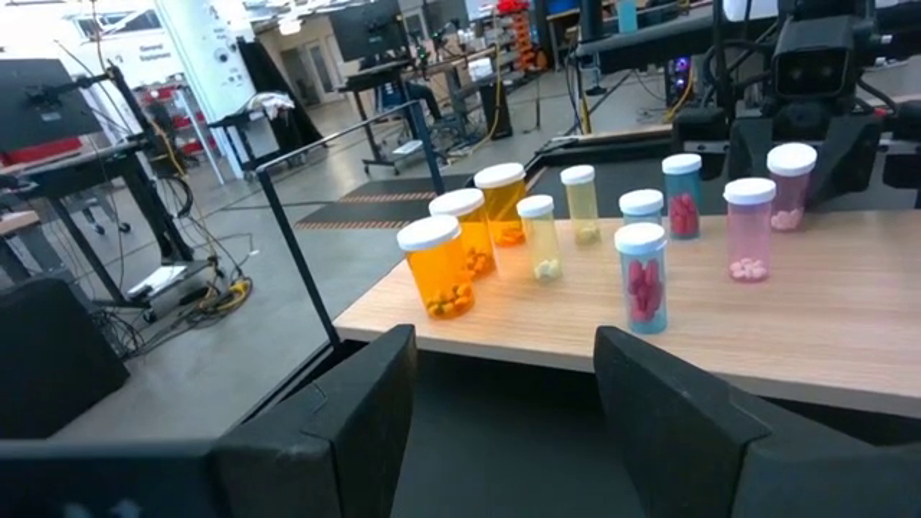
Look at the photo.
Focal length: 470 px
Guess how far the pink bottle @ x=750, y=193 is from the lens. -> 26.8 cm
